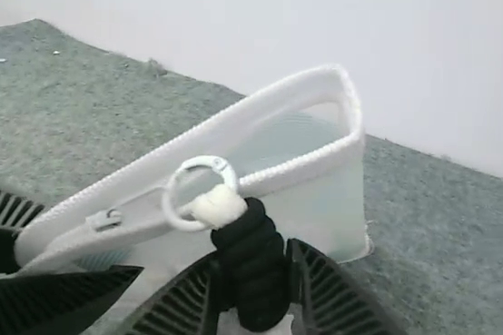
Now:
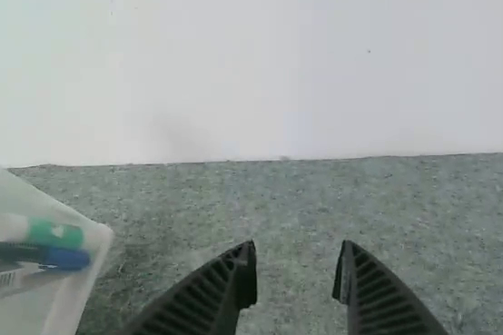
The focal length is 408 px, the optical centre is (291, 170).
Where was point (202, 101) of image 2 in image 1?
[384, 72]
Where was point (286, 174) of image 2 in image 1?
[444, 175]
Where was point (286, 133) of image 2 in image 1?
[457, 133]
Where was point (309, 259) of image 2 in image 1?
[451, 272]
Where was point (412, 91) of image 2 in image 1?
out of view
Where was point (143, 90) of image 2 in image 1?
[332, 44]
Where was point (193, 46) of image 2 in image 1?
[402, 15]
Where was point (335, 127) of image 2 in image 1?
out of view
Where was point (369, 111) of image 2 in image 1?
out of view
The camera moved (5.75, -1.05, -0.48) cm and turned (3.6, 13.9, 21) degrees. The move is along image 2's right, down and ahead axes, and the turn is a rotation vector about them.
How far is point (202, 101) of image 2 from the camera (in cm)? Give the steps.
In image 1: (384, 72)
Lens distortion: small
Without the rotation = (384, 72) rotated by (-3.6, -13.9, -21) degrees = (250, 91)
Disparity in x = 250 - 202 = 48 px
Pixels from centre = 250 - 291 = -41 px
Depth = (focal length * move right - pixels from centre * move ahead) / disparity = (408 * 5.75 - (-41) * (-0.48)) / 48 = (2346 - 19.68) / 48 = 2326.32 / 48 = 48.5 cm
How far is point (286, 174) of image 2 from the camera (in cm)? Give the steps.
In image 1: (444, 175)
Lens distortion: small
Without the rotation = (444, 175) rotated by (-3.6, -13.9, -21) degrees = (337, 165)
Disparity in x = 337 - 286 = 51 px
Pixels from centre = 337 - 291 = 46 px
Depth = (focal length * move right - pixels from centre * move ahead) / disparity = (408 * 5.75 - 46 * (-0.48)) / 51 = (2346 - (-22.08)) / 51 = 2368.08 / 51 = 46.4 cm
